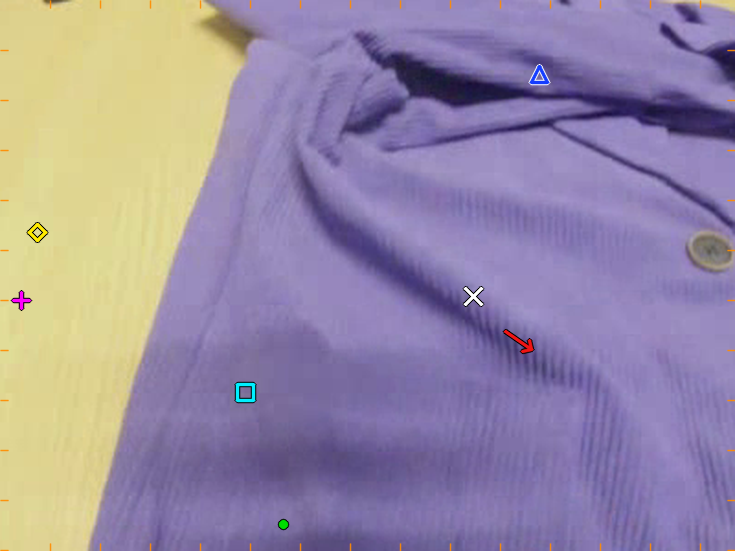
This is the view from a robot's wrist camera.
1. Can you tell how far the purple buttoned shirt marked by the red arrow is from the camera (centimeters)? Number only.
19.7
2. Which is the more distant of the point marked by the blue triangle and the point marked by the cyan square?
point marked by the blue triangle
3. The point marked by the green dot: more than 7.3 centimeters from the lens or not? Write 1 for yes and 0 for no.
1
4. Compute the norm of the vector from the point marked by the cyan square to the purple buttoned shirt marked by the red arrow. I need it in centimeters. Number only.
9.9
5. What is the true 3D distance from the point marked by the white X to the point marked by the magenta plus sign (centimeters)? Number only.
18.4
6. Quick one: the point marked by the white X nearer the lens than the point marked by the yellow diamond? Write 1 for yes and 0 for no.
1
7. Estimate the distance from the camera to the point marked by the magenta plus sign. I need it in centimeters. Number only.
21.8
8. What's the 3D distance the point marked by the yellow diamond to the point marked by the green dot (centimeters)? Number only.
18.9
